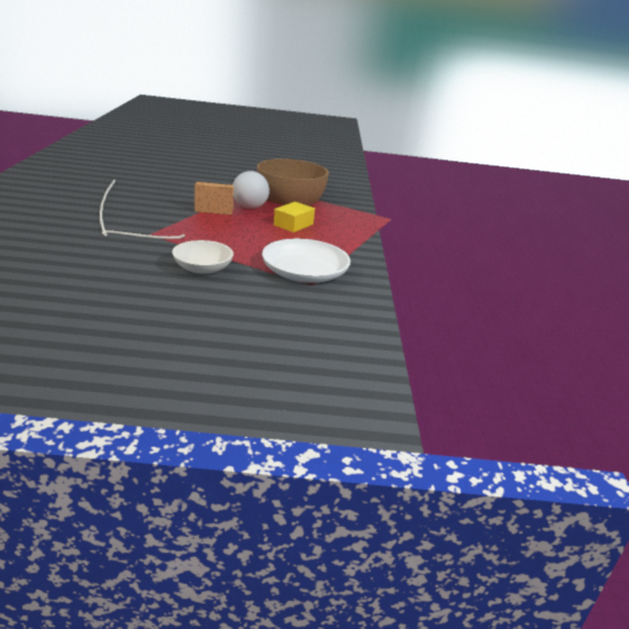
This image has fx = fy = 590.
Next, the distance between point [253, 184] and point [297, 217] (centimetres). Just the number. 11.2
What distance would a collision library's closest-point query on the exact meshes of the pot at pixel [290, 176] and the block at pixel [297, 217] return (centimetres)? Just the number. 4.8
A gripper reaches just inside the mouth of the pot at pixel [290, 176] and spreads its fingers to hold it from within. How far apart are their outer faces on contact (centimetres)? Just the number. 13.0
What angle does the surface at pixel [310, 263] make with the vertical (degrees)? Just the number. 90
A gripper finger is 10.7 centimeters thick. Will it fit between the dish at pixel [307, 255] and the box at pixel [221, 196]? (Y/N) Y
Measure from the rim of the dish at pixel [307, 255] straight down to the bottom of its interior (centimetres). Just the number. 1.9
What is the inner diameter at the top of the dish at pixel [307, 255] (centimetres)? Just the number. 12.4
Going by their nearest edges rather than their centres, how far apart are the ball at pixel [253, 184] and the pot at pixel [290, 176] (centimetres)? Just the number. 1.0
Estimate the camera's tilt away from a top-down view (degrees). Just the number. 61
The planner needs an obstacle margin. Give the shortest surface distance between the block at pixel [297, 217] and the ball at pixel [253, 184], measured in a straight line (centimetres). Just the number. 5.2
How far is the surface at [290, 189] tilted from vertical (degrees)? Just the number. 8
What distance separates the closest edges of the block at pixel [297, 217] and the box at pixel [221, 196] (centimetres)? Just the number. 8.2
